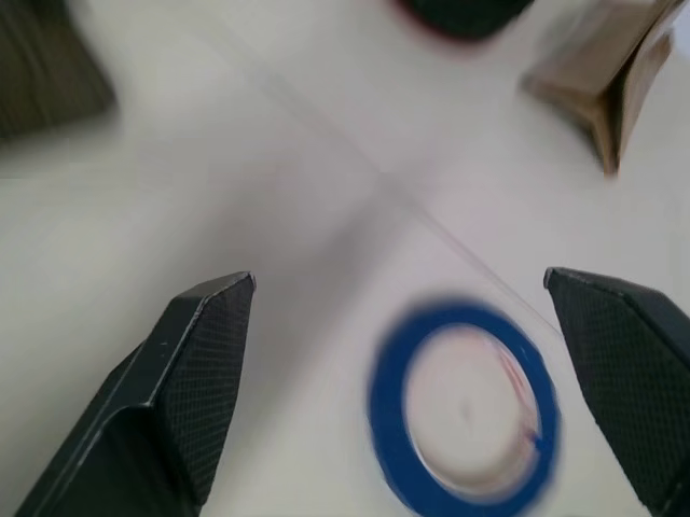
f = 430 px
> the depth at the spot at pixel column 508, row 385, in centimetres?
approx. 25.8 centimetres
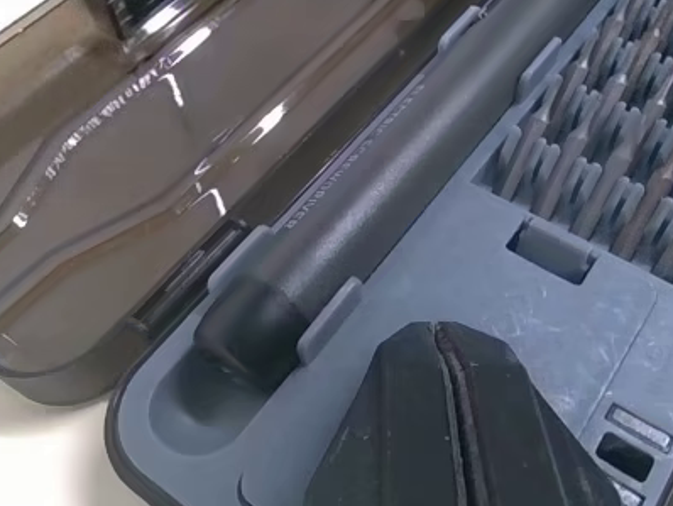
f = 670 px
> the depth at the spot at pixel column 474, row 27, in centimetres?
approx. 13.9 centimetres
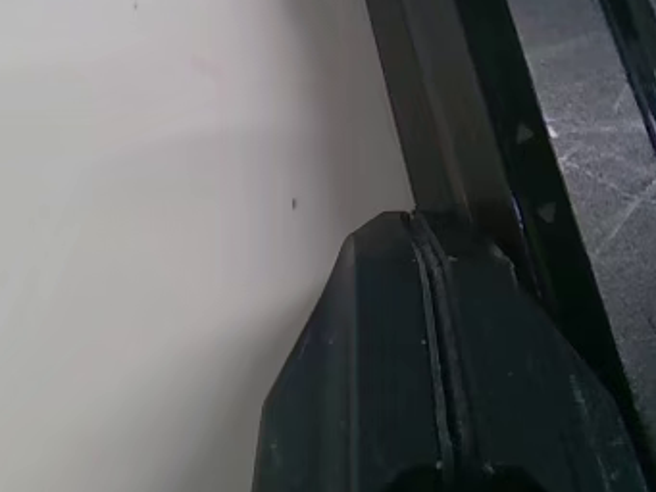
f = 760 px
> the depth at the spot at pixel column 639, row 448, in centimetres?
approx. 7.3 centimetres
